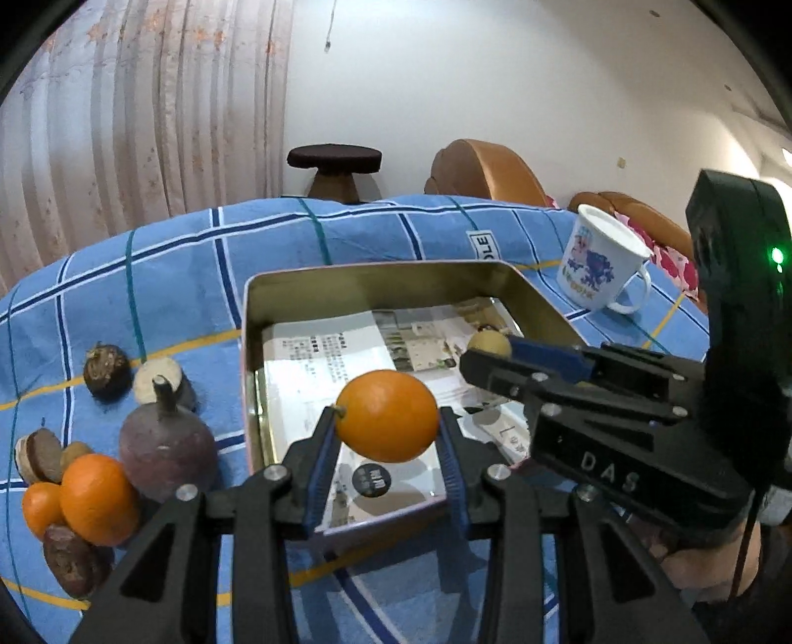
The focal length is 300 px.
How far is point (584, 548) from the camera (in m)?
0.045
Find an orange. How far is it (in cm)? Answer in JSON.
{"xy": [386, 412], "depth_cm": 9.4}
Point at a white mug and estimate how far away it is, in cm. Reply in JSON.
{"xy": [603, 255], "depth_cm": 24.3}
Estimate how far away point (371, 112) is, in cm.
179.6
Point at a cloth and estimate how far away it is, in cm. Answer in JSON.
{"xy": [419, 591], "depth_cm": 9.8}
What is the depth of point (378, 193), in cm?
226.2
